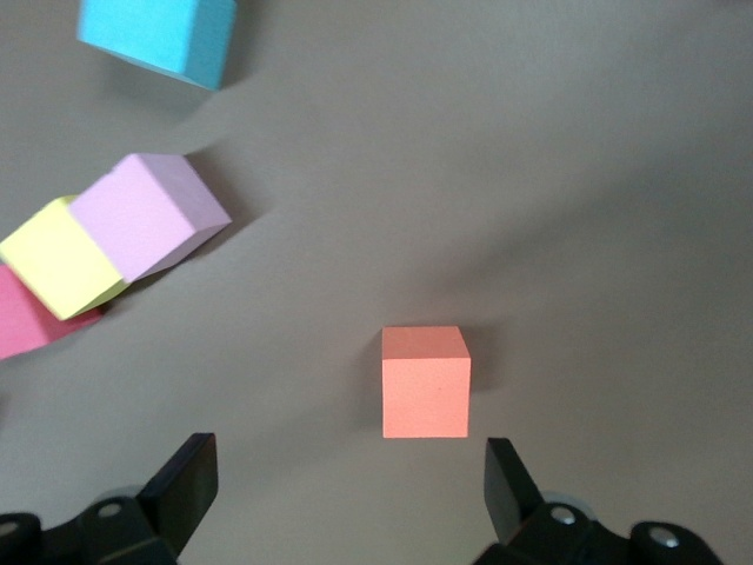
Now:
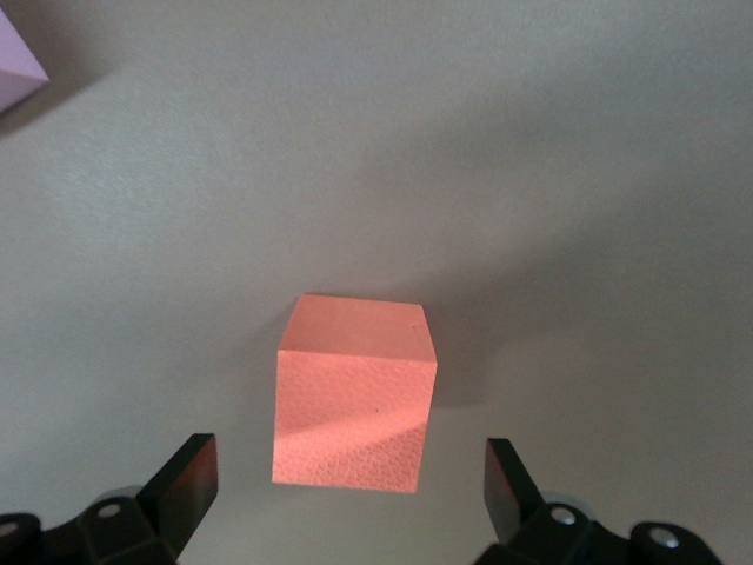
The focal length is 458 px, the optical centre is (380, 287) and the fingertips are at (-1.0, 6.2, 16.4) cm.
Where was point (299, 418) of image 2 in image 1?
[396, 397]
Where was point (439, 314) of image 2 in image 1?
[469, 331]
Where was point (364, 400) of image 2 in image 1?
[431, 383]
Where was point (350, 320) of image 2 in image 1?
[416, 339]
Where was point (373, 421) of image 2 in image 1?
[437, 395]
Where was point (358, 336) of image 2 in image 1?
[422, 347]
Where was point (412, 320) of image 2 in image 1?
[453, 336]
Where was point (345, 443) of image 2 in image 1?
[423, 409]
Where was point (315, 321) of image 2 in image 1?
[397, 342]
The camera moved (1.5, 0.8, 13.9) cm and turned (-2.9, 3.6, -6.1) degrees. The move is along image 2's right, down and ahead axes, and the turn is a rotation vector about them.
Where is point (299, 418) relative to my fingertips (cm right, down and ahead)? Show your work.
Match in image 1: (396, 397)
Lens distortion: small
With the camera's turn undone = (396, 397) rotated by (2.9, -3.6, 6.1) degrees = (357, 372)
Disparity in x = 357 - 299 = 58 px
Pixels from centre = 357 - 380 = -23 px
Depth = (focal length * move right - pixels from centre * move ahead) / disparity = (458 * 1.5 - (-23) * 13.9) / 58 = (687 - (-319.7)) / 58 = 1006.7 / 58 = 17.4 cm
Right of the camera = (x - centre x) * depth / focal length = (299 - 380) * 17.4 / 458 = -3.1 cm
Down from the camera = (y - centre y) * depth / focal length = (418 - 287) * 17.4 / 458 = 5.0 cm
Offset = (right, down, depth) - fingertips = (-3.1, 5.0, 17.4) - (-1.0, 6.2, 16.4) = (-2.1, -1.2, 1.0) cm
Between the fingers? maybe
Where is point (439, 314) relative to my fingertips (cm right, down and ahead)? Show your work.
Match in image 1: (469, 331)
Lens distortion: small
With the camera's turn undone = (469, 331) rotated by (2.9, -3.6, 6.1) degrees = (435, 315)
Disparity in x = 435 - 439 = -4 px, too small to triangulate
Depth by eye ~ 22.8 cm
Right of the camera = (x - centre x) * depth / focal length = (439 - 380) * 22.8 / 458 = 2.9 cm
Down from the camera = (y - centre y) * depth / focal length = (314 - 287) * 22.8 / 458 = 1.3 cm
Offset = (right, down, depth) - fingertips = (2.9, 1.3, 22.8) - (-1.0, 6.2, 16.4) = (3.9, -4.9, 6.4) cm
Between the fingers? no
